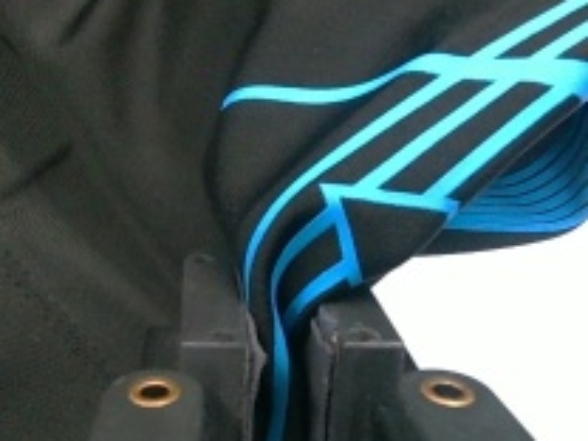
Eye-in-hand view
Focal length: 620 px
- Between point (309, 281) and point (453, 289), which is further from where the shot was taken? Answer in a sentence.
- Ranking point (453, 289) and point (309, 281) by depth, the farther comes out as point (453, 289).
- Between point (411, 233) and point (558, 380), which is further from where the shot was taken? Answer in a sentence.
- Ranking point (558, 380) and point (411, 233) by depth, the farther comes out as point (558, 380).
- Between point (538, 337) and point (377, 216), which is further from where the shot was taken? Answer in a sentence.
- Ranking point (377, 216) and point (538, 337) by depth, the farther comes out as point (538, 337).
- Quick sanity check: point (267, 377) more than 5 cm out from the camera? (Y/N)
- Y.
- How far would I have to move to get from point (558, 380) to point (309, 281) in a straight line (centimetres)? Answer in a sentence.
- A straight line from point (558, 380) to point (309, 281) would be 18.9 cm long.
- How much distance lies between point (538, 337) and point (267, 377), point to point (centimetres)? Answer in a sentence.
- The 3D distance between point (538, 337) and point (267, 377) comes to 19.5 cm.
